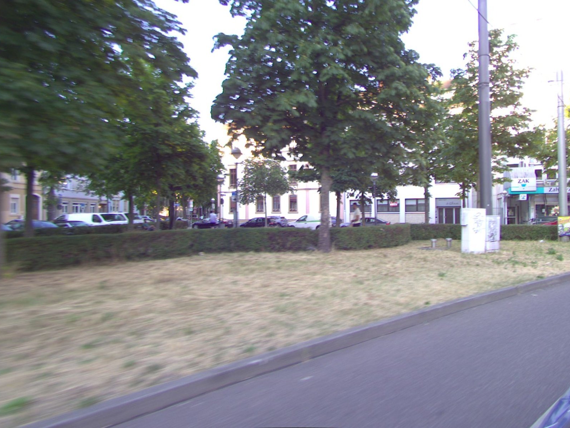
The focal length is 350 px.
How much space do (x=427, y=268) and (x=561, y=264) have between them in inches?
151

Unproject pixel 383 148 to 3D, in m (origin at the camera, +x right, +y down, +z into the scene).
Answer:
(2.97, -1.91, 10.56)

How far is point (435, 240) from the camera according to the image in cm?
1382

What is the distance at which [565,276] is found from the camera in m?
7.50

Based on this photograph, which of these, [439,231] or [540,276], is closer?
[540,276]

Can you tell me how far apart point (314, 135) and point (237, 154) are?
9.29ft

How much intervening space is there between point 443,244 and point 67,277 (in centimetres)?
1176

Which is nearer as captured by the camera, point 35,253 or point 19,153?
point 19,153

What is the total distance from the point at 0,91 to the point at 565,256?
13295 mm

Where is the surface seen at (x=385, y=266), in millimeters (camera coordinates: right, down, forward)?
(2315, 1157, 8031)

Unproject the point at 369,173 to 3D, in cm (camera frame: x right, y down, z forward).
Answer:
(522, -238, 2152)

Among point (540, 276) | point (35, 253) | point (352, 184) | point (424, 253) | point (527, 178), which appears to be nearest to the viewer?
point (540, 276)

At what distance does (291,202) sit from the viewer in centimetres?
4557

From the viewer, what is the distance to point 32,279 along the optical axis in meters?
6.64

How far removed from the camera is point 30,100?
5572 millimetres

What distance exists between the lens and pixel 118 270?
25.0ft

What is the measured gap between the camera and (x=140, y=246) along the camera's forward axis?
989cm

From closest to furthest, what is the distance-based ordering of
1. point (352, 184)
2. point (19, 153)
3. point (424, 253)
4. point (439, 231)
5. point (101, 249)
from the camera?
1. point (19, 153)
2. point (101, 249)
3. point (424, 253)
4. point (439, 231)
5. point (352, 184)

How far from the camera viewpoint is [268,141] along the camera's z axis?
9403 mm

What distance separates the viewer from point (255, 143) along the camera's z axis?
11.9 meters

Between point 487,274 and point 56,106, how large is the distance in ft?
28.9

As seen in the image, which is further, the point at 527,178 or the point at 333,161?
the point at 527,178

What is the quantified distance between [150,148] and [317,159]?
33.2ft
